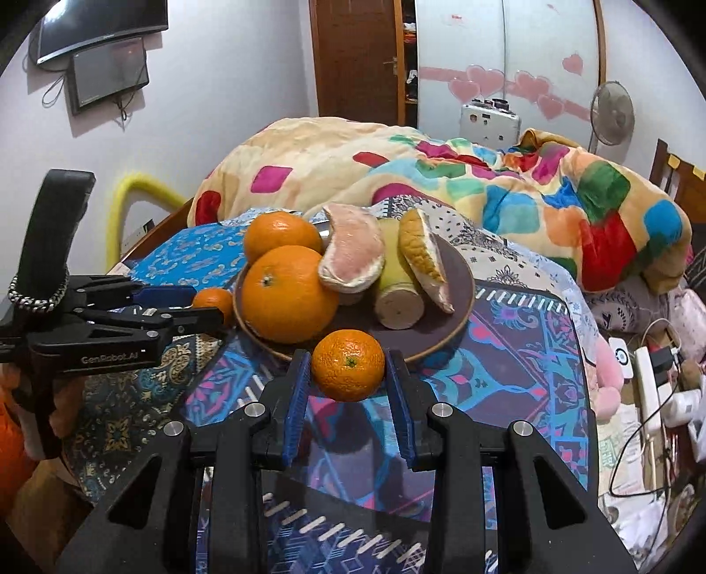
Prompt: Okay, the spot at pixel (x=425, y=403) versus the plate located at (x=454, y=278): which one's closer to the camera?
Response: The spot at pixel (x=425, y=403)

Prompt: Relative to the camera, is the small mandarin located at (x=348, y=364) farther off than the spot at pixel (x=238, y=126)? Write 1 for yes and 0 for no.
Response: 0

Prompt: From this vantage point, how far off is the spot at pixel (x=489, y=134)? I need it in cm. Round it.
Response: 121 cm

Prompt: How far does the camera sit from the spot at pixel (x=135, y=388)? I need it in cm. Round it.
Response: 16 cm

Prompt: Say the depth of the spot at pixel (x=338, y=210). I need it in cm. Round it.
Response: 20 cm

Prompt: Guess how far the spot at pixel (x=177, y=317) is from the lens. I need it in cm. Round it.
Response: 15 cm

